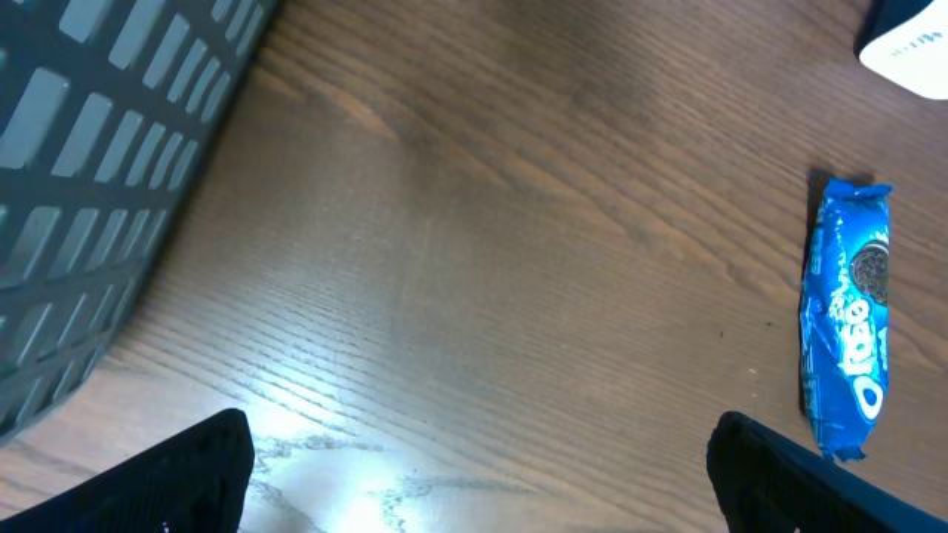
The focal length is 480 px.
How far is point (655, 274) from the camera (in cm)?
32.8
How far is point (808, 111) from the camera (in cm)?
34.4
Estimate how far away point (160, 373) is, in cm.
27.4
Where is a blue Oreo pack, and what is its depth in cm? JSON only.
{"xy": [845, 304], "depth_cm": 33.0}
